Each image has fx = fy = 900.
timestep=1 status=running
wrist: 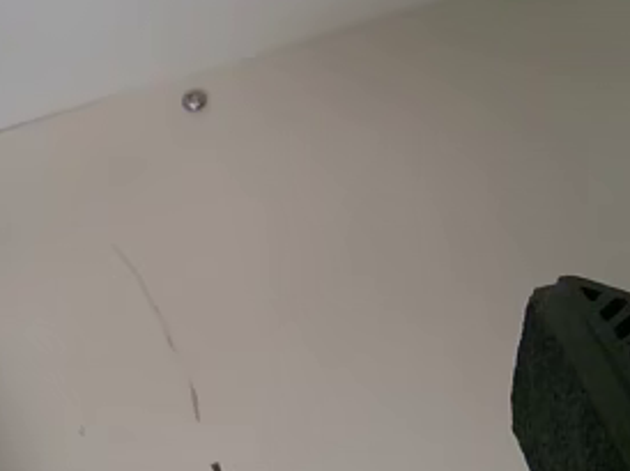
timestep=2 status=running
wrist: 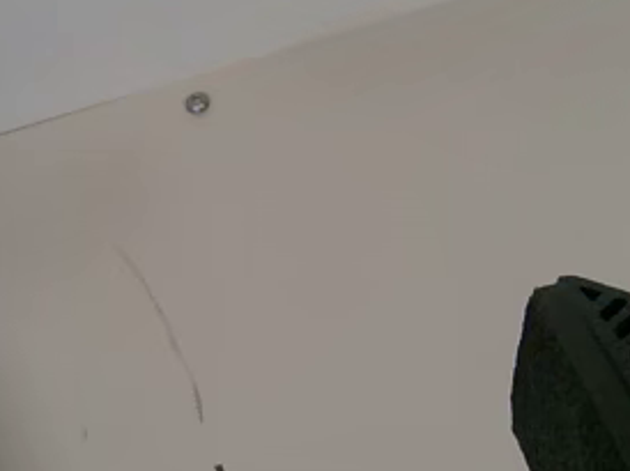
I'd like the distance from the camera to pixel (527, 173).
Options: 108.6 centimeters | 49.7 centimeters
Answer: 49.7 centimeters
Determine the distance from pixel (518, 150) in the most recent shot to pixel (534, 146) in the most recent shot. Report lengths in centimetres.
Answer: 0.9 centimeters
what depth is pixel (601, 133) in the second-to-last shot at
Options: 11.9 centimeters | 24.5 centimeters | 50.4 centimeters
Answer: 50.4 centimeters
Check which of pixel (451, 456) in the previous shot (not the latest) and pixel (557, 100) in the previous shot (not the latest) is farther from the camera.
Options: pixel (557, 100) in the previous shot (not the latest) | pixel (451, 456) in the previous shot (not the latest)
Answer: pixel (557, 100) in the previous shot (not the latest)
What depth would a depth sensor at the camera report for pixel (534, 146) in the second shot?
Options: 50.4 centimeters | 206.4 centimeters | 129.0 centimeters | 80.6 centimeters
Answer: 50.4 centimeters
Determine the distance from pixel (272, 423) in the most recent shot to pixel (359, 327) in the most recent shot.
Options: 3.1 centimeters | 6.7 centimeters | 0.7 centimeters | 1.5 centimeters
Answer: 6.7 centimeters
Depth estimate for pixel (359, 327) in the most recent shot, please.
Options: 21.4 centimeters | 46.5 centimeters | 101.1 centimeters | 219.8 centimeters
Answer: 46.5 centimeters
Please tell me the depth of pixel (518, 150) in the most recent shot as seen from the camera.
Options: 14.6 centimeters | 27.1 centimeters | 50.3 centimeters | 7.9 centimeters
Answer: 50.3 centimeters
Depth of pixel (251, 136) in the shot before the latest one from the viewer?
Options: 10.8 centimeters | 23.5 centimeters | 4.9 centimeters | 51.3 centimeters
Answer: 51.3 centimeters
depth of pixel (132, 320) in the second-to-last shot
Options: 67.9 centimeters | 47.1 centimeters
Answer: 47.1 centimeters
